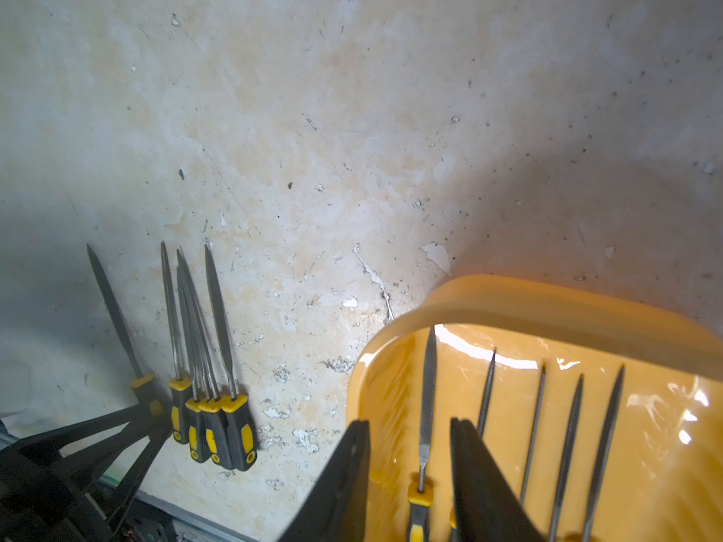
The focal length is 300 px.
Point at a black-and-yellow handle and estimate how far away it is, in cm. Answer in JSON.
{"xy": [239, 418], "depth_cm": 24.0}
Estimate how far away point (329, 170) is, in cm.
16.8
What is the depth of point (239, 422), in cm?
24.0
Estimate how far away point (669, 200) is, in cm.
12.6
